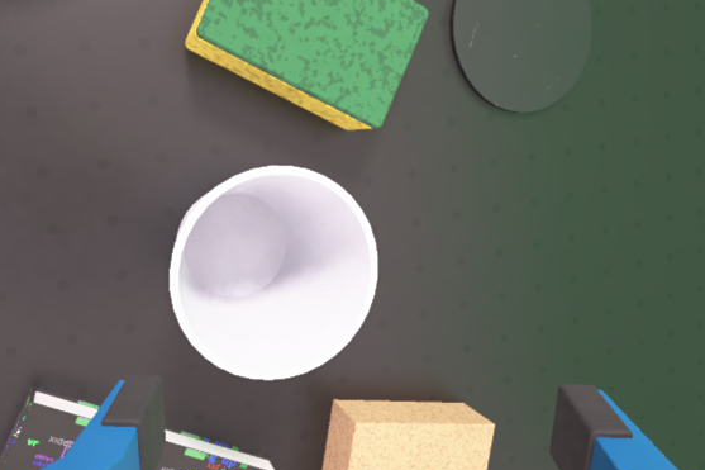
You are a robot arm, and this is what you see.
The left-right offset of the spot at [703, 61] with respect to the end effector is two hundred forty-seven millimetres right.
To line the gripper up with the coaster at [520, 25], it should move one hundred seven millimetres right and ninety-four millimetres up.
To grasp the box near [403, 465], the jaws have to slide right.
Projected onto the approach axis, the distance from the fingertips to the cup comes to one hundred seventy-six millimetres.
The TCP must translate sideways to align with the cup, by thirty-three millimetres left.
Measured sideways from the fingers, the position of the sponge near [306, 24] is fifteen millimetres left.
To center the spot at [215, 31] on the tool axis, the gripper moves fifty-four millimetres left and eighty-nine millimetres up.
